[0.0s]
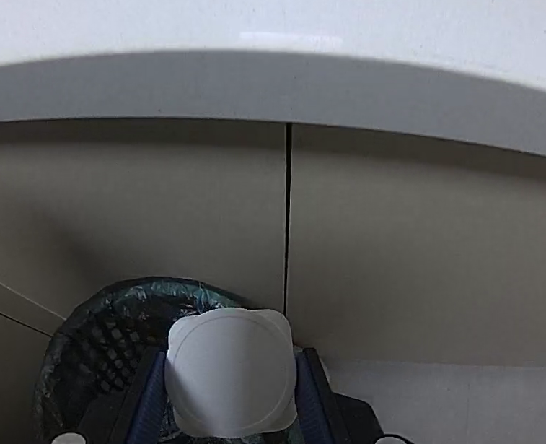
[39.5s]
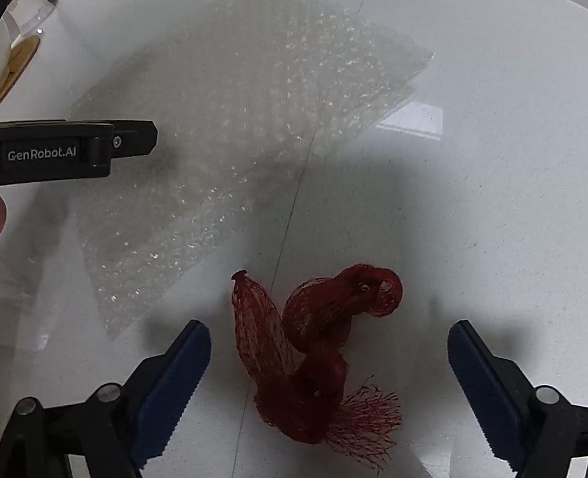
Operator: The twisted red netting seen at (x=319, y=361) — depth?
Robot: 11.0 centimetres.
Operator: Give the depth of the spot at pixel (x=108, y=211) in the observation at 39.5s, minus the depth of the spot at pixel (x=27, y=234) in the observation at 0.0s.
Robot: -20.3 centimetres.
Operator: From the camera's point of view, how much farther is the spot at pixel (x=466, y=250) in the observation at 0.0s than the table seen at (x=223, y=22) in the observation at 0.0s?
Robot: 15.1 centimetres.
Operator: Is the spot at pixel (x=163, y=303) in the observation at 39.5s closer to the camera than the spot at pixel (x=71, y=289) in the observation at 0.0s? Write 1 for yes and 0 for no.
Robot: 1
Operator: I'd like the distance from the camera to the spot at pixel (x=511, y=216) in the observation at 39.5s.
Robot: 14.1 centimetres.
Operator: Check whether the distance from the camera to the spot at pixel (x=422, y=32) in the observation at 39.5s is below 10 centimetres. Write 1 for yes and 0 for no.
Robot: 0
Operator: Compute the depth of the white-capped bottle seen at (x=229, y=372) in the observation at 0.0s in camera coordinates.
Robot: 11.5 centimetres.
